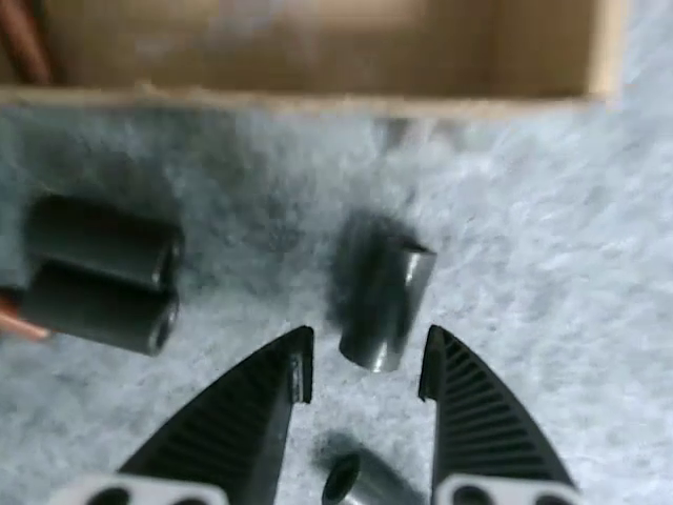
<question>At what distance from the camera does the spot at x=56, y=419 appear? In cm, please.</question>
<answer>13.9 cm.</answer>
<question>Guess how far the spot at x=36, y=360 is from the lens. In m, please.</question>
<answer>0.136 m.</answer>
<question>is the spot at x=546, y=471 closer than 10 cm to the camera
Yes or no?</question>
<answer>Yes.</answer>
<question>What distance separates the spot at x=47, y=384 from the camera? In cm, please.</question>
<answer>13.7 cm.</answer>
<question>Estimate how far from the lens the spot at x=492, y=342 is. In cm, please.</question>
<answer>13.6 cm.</answer>
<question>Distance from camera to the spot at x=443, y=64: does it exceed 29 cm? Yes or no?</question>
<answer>No.</answer>
